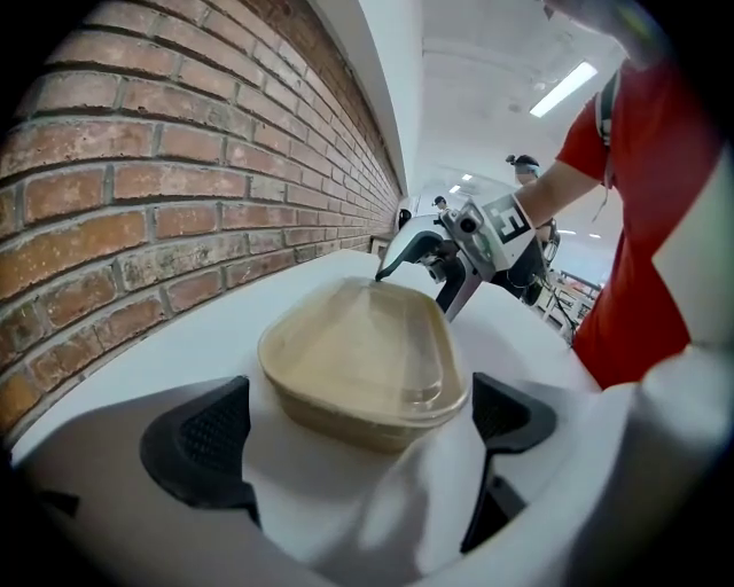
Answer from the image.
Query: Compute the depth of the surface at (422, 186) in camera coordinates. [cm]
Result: 318.3cm.
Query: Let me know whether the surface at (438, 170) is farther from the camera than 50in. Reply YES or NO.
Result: YES.
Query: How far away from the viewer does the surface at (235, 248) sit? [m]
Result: 0.299m.
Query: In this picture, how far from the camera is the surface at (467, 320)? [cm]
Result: 26.6cm.
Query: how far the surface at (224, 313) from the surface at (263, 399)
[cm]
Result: 13.0cm.
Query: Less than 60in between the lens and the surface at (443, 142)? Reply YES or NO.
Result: NO.
